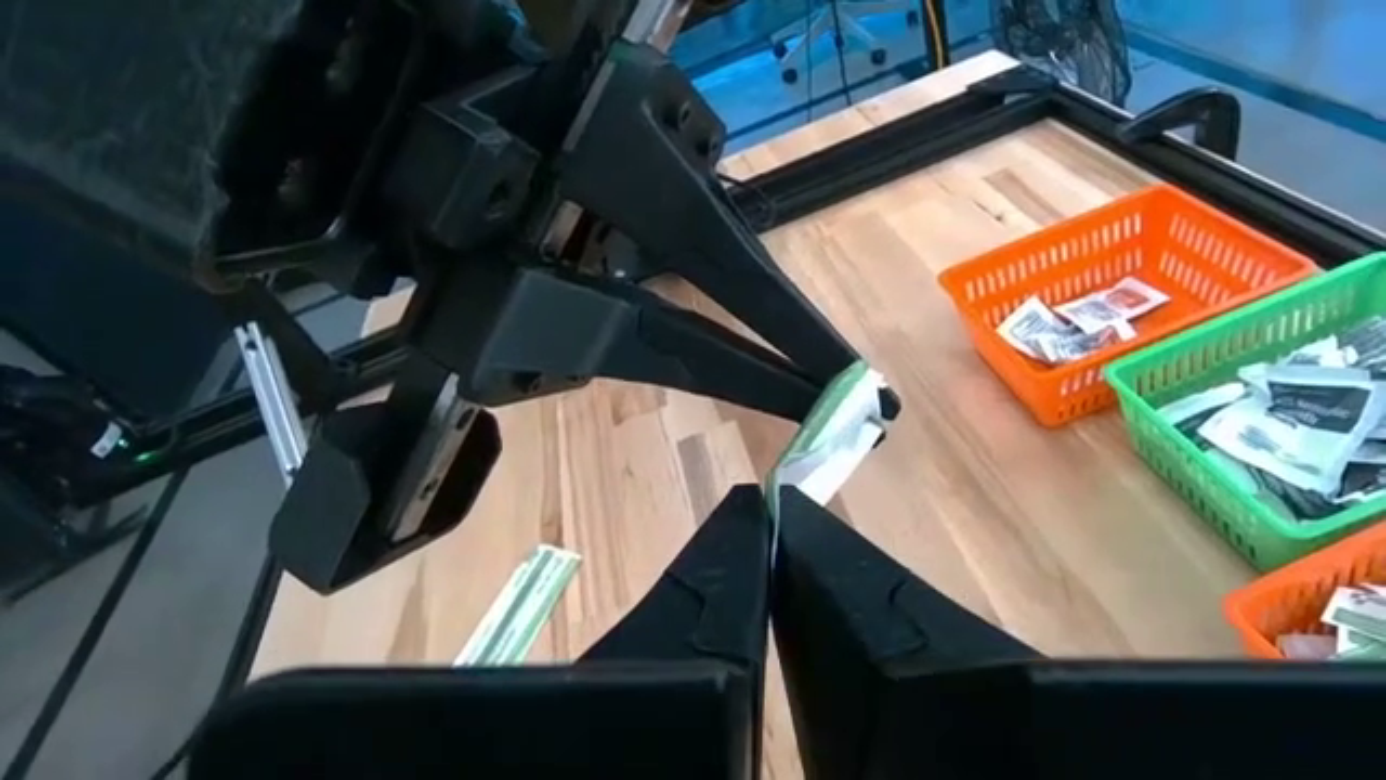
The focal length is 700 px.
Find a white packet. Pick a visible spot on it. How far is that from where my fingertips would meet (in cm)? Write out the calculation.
Where the fingertips would meet: at (775, 508), depth ≈ 10.9 cm
White packet: at (1291, 432), depth ≈ 29.7 cm
Forward = object depth − fingertip depth = 29.7 − 10.9 = 18.8 cm
Right of the fingertips ≈ 24.0 cm
Down from the fingertips ≈ 0.0 cm
Total distance = √(forward² + right² + down²) = √(18.8² + 24.0² + 0.0²) = 30.5 cm
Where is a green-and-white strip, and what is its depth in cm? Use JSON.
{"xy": [522, 607], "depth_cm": 42.3}
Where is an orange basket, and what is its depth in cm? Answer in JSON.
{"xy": [1161, 239], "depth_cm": 43.3}
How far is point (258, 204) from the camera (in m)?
0.10
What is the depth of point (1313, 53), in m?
2.05
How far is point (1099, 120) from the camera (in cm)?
57.7
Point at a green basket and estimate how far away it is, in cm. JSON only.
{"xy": [1196, 360], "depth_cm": 34.8}
